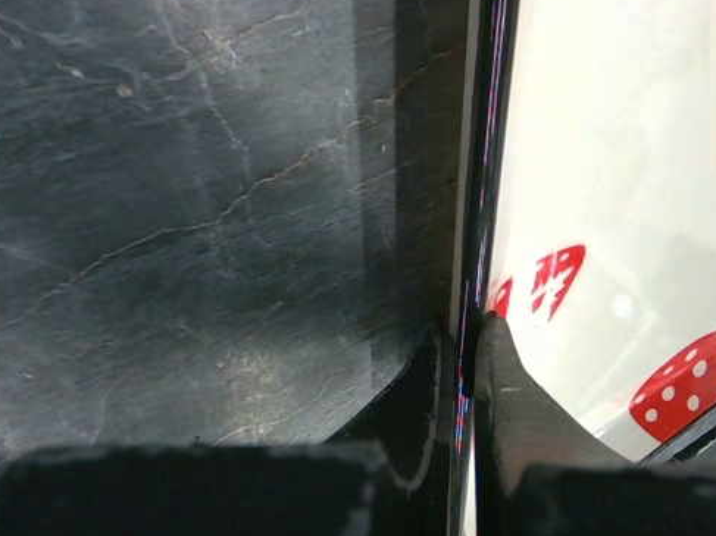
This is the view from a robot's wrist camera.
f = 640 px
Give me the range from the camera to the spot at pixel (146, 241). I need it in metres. Its depth is about 0.103 metres.
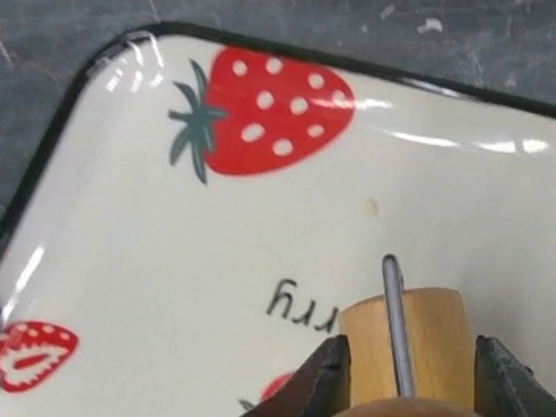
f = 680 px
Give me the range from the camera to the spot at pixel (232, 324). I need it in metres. Its depth is about 0.279 metres.
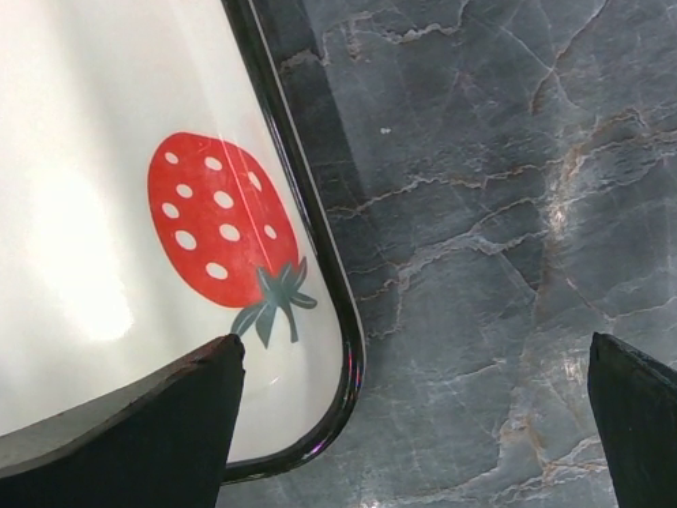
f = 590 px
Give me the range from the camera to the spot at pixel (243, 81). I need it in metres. Its depth is about 0.157 metres.
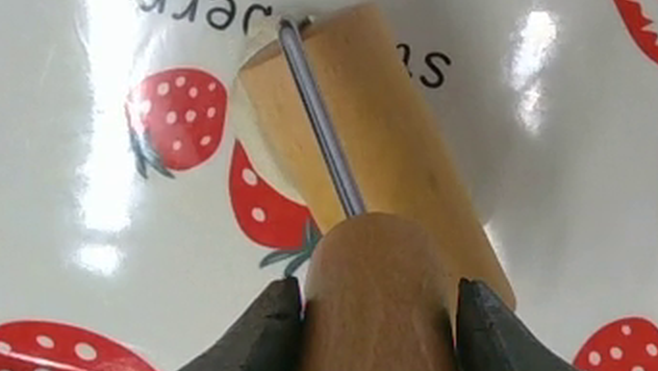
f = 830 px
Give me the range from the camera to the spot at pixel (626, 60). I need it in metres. Its depth is about 0.247 metres.
